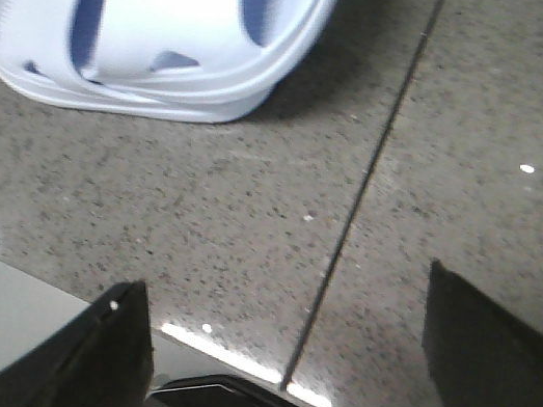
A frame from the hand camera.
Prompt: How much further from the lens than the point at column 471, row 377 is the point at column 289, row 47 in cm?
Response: 15.0 cm

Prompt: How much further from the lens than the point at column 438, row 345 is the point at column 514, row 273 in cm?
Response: 13.6 cm

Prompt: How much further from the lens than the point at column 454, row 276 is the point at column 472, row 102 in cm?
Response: 16.5 cm

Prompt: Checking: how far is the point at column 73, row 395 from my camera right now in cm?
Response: 8.1 cm

